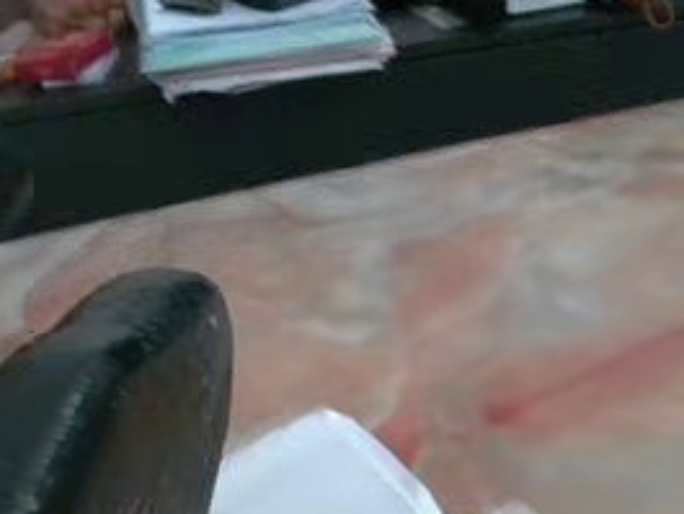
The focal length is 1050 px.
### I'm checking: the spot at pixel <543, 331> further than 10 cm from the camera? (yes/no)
Yes.

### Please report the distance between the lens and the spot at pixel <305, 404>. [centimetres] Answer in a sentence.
The distance between the lens and the spot at pixel <305, 404> is 26.4 cm.

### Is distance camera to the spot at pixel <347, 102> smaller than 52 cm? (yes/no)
No.

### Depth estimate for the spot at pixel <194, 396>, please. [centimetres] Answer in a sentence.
In camera coordinates, the spot at pixel <194, 396> has a depth of 8.7 cm.

